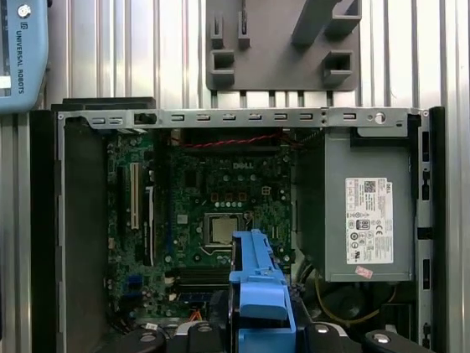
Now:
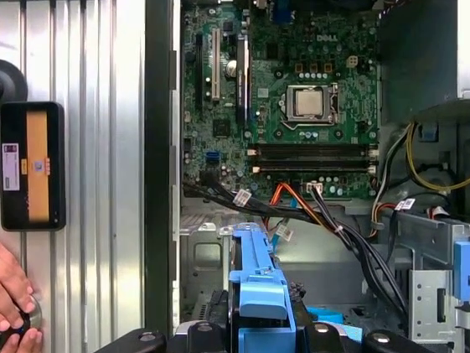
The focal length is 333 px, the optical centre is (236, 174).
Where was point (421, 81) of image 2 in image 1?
[312, 237]
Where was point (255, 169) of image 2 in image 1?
[171, 297]
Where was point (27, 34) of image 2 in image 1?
out of view
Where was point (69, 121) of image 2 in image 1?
[3, 242]
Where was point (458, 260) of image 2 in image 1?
out of view
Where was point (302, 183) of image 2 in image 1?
hidden
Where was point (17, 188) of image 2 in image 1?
out of view
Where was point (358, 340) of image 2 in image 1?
on the gripper
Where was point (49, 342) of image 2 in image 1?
out of view
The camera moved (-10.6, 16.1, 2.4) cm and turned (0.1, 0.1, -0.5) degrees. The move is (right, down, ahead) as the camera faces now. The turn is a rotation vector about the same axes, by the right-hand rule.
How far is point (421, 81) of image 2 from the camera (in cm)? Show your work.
Same point in image 1: (312, 237)
Lens distortion: small
Without the rotation = (312, 237) rotated by (-0.1, -0.1, 0.5) degrees = (311, 238)
Shift in y = 238 - 81 = 157 px
Pixels from centre = 238 - 174 = 64 px
Depth = (focal length × move down - pixels from centre × move ahead) / shift = (333 × 16.1 - 64 × 2.4) / 157 = (5361.3 - 153.6) / 157 = 5207.7 / 157 = 33.2 cm
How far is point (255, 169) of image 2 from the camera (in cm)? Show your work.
Same point in image 1: (171, 297)
Lens distortion: small
Without the rotation = (171, 297) rotated by (-0.1, -0.1, 0.5) degrees = (169, 297)
Shift in y = 297 - 169 = 128 px
Pixels from centre = 297 - 174 = 123 px
Depth = (focal length × move down - pixels from centre × move ahead) / shift = (333 × 16.1 - 123 × 2.4) / 128 = (5361.3 - 295.2) / 128 = 5066.1 / 128 = 39.6 cm
